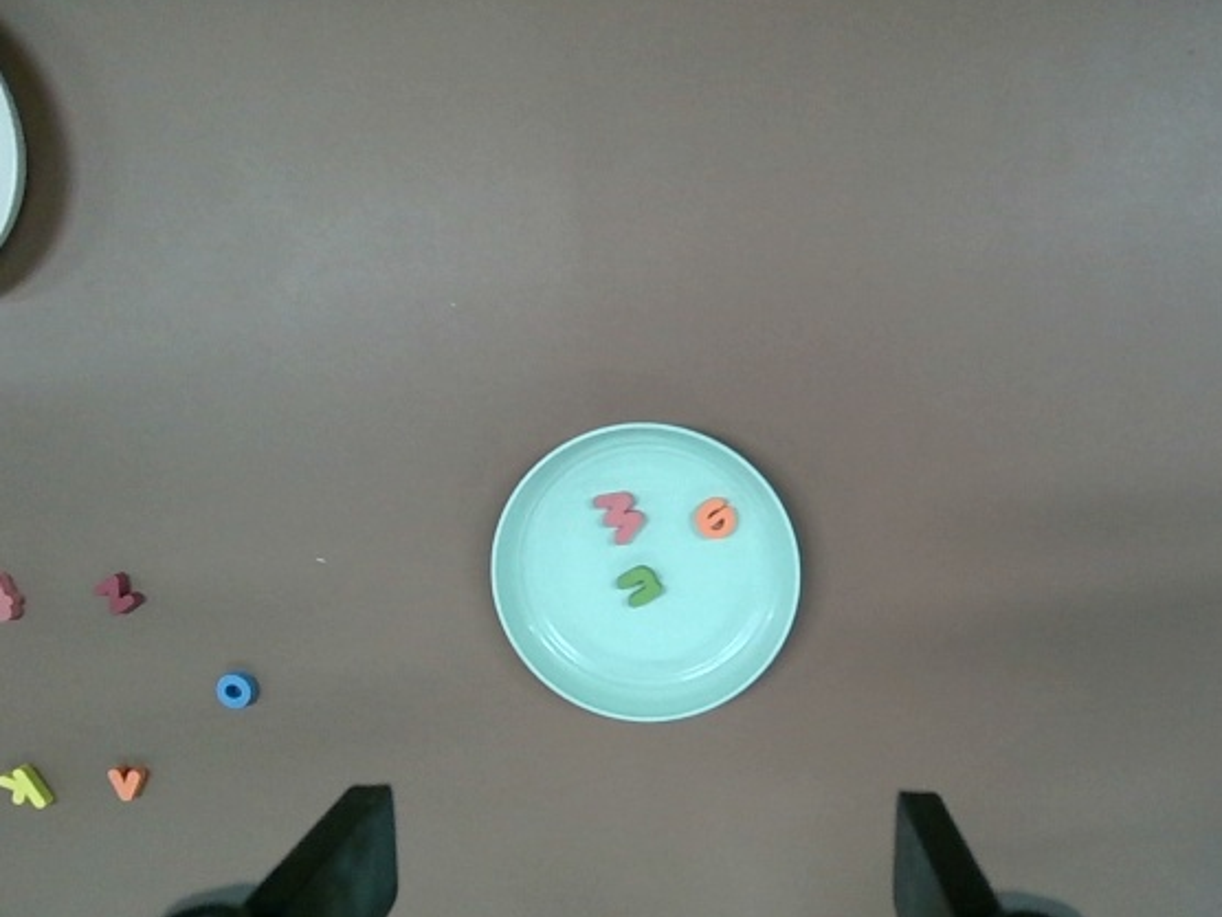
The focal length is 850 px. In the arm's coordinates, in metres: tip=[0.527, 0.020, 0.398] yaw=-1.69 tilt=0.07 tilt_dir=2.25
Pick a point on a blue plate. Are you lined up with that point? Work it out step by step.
Blue plate: at (618, 649)
Going straight down, the gripper lands at: (714, 493)
Error right in the image ≈ -0.066 m
Error up in the image ≈ -0.108 m
Image right, in the arm's axes = (cos(yaw), sin(yaw)) = (cos(-1.69), sin(-1.69)) = (-0.119, -0.993)
Image up, in the arm's axes = (-sin(yaw), cos(yaw)) = (0.993, -0.119)
Move = error right × image right + error up × image up = -0.066 × (-0.119, -0.993) + (-0.108) × (0.993, -0.119) = (-0.099, 0.078) m
New position = tip + move = (0.527, 0.020) + (-0.099, 0.078) = (0.428, 0.098) m
Length of the move = √((-0.099)² + 0.078²) = 0.126 m
Lined up (within 0.02 m)? 0.126 ≥ 0.02, so no
